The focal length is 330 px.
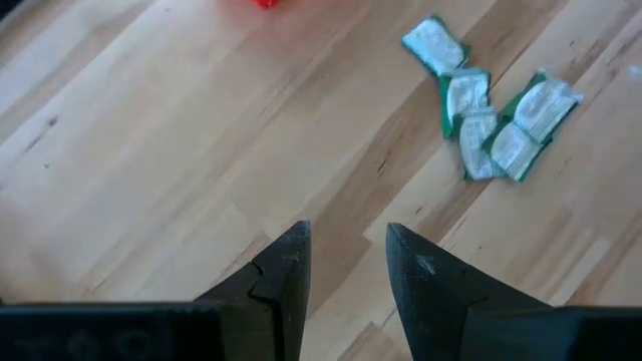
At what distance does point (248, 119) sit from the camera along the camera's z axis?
254 millimetres

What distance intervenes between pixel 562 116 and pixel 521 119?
32 millimetres

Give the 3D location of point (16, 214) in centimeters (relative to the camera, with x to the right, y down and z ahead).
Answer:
(-24.0, 2.4, 25.1)

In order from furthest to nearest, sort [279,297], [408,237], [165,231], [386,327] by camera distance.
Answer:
[165,231]
[386,327]
[408,237]
[279,297]

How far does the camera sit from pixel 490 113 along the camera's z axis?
238 millimetres

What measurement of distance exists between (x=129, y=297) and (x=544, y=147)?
1.048ft

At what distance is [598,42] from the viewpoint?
0.250 metres

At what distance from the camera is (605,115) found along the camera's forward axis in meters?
0.239

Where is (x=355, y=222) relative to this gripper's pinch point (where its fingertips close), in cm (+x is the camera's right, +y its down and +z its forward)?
(1.3, 0.9, 12.5)

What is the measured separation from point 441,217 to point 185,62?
23.7 cm

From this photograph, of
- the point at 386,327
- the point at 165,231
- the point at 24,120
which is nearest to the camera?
the point at 386,327

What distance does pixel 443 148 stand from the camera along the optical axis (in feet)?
0.790

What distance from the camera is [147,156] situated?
0.253 metres

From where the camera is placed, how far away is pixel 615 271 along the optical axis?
0.218 m

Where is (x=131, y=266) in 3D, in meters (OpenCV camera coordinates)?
(-0.142, 0.061, 0.238)

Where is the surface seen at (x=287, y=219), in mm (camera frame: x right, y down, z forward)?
(-26, 26, 238)

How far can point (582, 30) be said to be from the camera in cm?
25.3

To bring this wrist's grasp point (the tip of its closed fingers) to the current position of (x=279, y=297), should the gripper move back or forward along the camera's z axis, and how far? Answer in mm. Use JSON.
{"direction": "back", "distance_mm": 48}

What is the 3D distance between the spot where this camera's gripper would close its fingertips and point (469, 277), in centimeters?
4.5

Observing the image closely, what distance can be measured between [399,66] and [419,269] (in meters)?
0.212

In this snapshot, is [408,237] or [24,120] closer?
[408,237]

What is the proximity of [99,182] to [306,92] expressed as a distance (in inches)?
6.94

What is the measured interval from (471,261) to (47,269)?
1.021 ft

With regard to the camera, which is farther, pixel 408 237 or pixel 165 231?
pixel 165 231

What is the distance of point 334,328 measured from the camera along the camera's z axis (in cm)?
22.2

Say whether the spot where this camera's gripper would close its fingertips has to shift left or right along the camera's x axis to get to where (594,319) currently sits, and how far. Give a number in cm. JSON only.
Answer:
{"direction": "right", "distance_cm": 2.0}

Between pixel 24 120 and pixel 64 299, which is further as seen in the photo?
pixel 24 120
